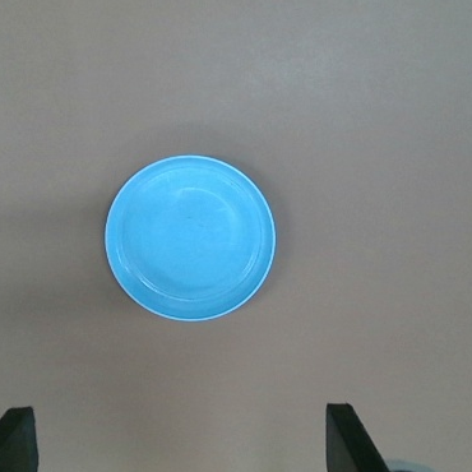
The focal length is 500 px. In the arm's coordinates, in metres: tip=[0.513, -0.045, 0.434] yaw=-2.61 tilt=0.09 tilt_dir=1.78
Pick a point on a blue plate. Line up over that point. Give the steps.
Blue plate: pixel (189, 226)
Where the gripper would land: (211, 211)
Offset right in the image ≈ -0.027 m
Offset up in the image ≈ -0.018 m
Image right, in the arm's axes = (cos(yaw), sin(yaw)) = (cos(-2.61), sin(-2.61)) = (-0.862, -0.507)
Image up, in the arm's axes = (-sin(yaw), cos(yaw)) = (0.507, -0.862)
Move = offset right × image right + offset up × image up = -0.027 × (-0.862, -0.507) + (-0.018) × (0.507, -0.862) = (0.014, 0.029) m
Goal = tip + move = (0.513, -0.045) + (0.014, 0.029) = (0.527, -0.016) m
Length of the move = √(0.014² + 0.029²) = 0.032 m
Lined up to begin with (within 0.02 m)? 0.032 ≥ 0.02, so no
